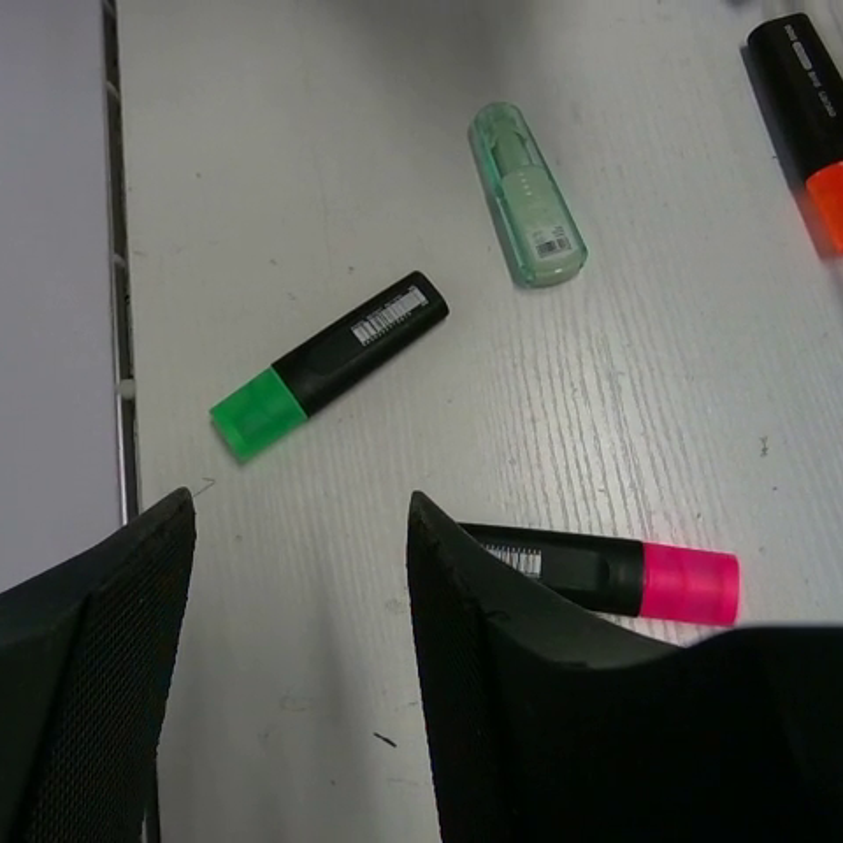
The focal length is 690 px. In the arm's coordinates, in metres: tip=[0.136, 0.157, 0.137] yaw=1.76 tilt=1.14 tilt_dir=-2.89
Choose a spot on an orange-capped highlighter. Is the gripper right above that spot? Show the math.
Orange-capped highlighter: at (836, 157)
Going straight down, the gripper lands at: (357, 553)
Error right in the image ≈ 0.190 m
Error up in the image ≈ 0.149 m
Image right, in the arm's axes = (cos(yaw), sin(yaw)) = (cos(1.76), sin(1.76)) = (-0.188, 0.982)
Image up, in the arm's axes = (-sin(yaw), cos(yaw)) = (-0.982, -0.188)
Move = error right × image right + error up × image up = 0.190 × (-0.188, 0.982) + 0.149 × (-0.982, -0.188) = (-0.182, 0.159) m
New position = tip + move = (0.136, 0.157) + (-0.182, 0.159) = (-0.046, 0.316) m
Distance to move = √((-0.182)² + 0.159²) = 0.242 m
Lined up (within 0.02 m)? 0.242 ≥ 0.02, so no
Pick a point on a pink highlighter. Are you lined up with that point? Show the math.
Pink highlighter: at (629, 578)
Going straight down, the gripper lands at: (357, 553)
Error right in the image ≈ 0.098 m
Error up in the image ≈ -0.012 m
Image right, in the arm's axes = (cos(yaw), sin(yaw)) = (cos(1.76), sin(1.76)) = (-0.188, 0.982)
Image up, in the arm's axes = (-sin(yaw), cos(yaw)) = (-0.982, -0.188)
Move = error right × image right + error up × image up = 0.098 × (-0.188, 0.982) + (-0.012) × (-0.982, -0.188) = (-0.007, 0.098) m
New position = tip + move = (0.136, 0.157) + (-0.007, 0.098) = (0.129, 0.255) m
Distance to move = √((-0.007)² + 0.098²) = 0.098 m
Lined up (within 0.02 m)? 0.098 ≥ 0.02, so no
